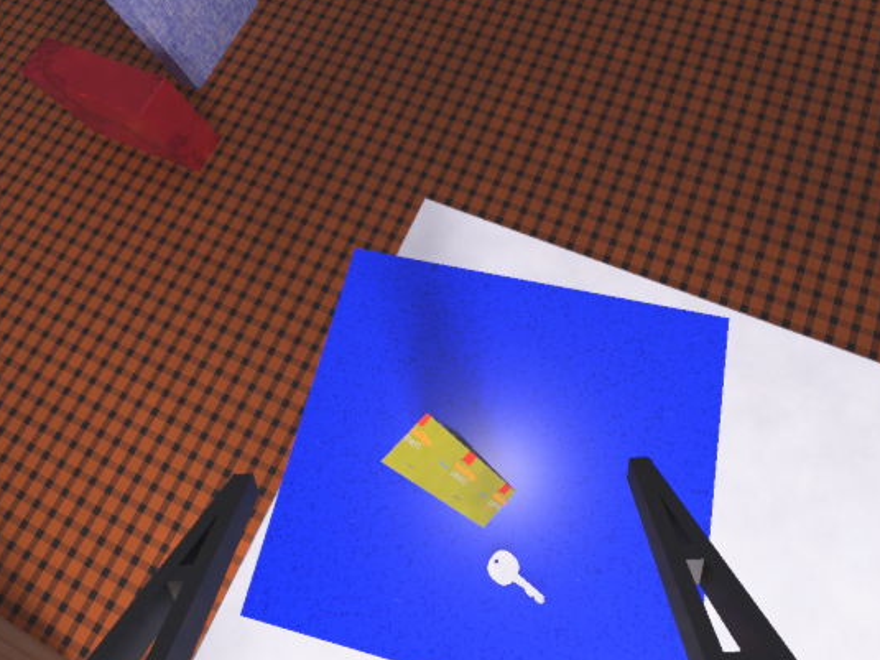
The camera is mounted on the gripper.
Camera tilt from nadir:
16°
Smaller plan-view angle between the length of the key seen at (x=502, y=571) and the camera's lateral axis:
39°
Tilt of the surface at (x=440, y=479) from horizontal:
65°
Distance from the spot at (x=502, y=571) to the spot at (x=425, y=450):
184 mm
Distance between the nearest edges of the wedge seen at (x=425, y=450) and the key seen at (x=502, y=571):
23 mm
